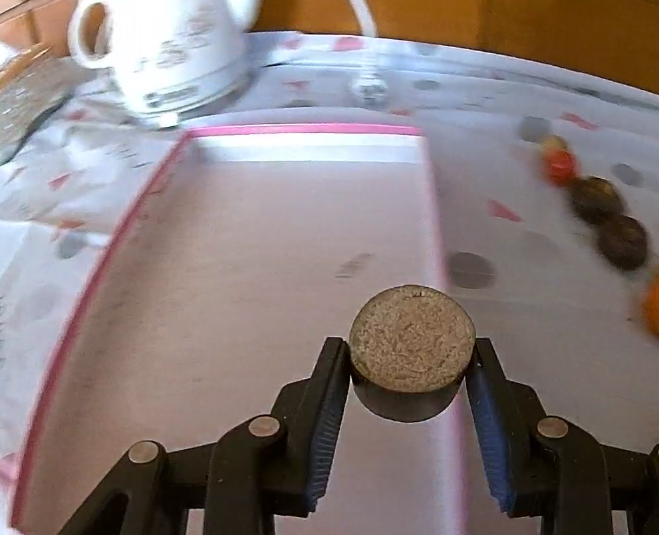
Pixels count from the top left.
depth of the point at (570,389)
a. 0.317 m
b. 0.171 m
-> b
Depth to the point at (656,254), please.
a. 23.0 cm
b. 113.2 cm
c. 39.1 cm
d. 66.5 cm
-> a
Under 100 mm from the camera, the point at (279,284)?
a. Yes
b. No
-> b
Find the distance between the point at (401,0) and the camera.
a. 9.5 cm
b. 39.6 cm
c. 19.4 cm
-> b
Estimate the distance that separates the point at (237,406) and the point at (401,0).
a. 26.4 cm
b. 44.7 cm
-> b
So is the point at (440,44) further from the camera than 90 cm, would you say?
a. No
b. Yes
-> a
